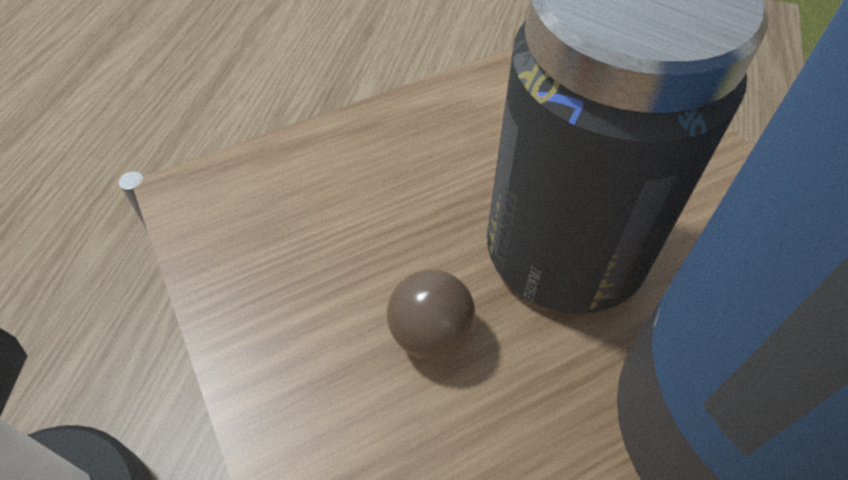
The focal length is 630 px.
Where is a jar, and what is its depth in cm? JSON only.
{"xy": [610, 138], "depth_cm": 15.2}
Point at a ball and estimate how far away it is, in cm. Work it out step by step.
Location: (431, 314)
Opposite edges: (431, 269), (431, 358)
Apparent size = 358 − 269 = 89 px
Real size ≈ 2.8 cm
Distance = focal length × real size / apparent size = 630 × 2.8 / 89 = 19.8 cm
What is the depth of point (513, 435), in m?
0.200
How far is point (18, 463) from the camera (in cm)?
28.5
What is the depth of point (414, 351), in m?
0.201
